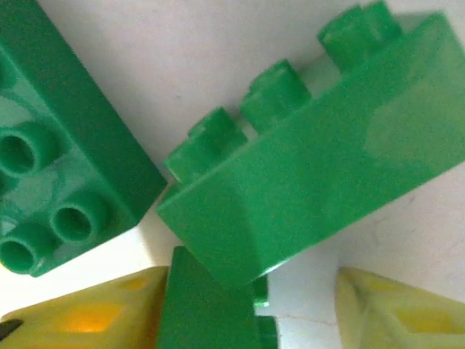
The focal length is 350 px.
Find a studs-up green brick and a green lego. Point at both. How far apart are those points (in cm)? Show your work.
Studs-up green brick: at (357, 128), depth ≈ 4.7 cm
Green lego: at (211, 332), depth ≈ 6.3 cm
Difference in the image plane ≈ 4.1 cm
Depth difference = 6.3 − 4.7 = 1.6 cm
Straight-line distance = √(difference in the image plane² + depth difference²) = √(4.1² + 1.6²) = 4.4 cm
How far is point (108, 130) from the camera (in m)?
0.075
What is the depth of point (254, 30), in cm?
7.3
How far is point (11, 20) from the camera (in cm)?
6.4
